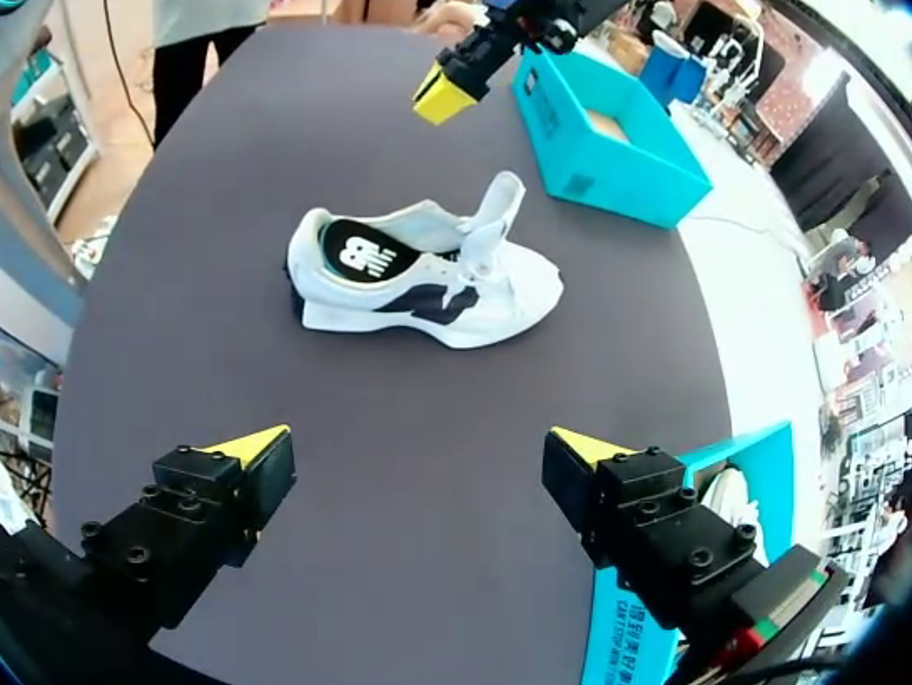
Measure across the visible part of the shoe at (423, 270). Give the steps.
True span ≈ 13.2 cm
Edges: (411, 207), (436, 338)
Span in pixels = √((436 - 411)² + (338 - 207)²) = 133 px
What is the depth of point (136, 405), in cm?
27.2
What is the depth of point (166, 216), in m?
0.37
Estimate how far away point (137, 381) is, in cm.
28.3
